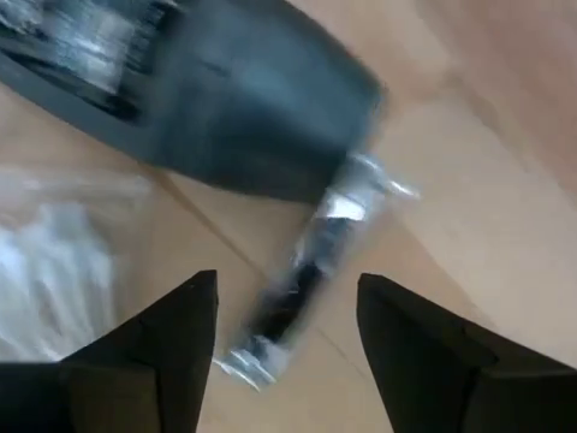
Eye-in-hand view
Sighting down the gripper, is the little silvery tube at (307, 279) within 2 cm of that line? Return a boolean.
true
